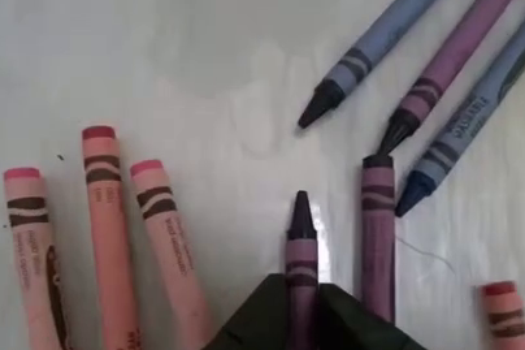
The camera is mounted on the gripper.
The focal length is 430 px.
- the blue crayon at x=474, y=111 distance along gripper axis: 32 mm
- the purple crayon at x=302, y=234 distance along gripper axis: 11 mm
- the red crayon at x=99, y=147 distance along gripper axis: 14 mm
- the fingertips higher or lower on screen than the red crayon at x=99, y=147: lower
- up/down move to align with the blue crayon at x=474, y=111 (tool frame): up: 44 mm
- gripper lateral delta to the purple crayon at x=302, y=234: right: 1 mm
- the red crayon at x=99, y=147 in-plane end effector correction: left: 52 mm, up: 37 mm
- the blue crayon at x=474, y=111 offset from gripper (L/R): right: 52 mm
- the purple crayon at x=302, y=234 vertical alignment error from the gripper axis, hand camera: up: 14 mm
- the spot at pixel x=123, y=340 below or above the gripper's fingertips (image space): below
